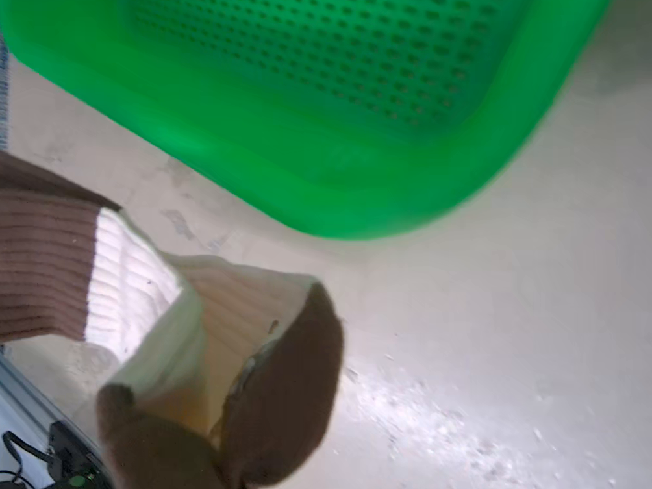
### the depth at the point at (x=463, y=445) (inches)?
The camera is 10.2 in from the point at (x=463, y=445).

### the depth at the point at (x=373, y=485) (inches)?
The camera is 11.2 in from the point at (x=373, y=485).

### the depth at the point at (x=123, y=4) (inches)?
The camera is 13.8 in from the point at (x=123, y=4).

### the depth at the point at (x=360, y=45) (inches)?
The camera is 10.5 in from the point at (x=360, y=45).

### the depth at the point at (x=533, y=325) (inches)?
The camera is 9.5 in from the point at (x=533, y=325).

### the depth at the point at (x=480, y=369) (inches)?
The camera is 10.0 in from the point at (x=480, y=369).

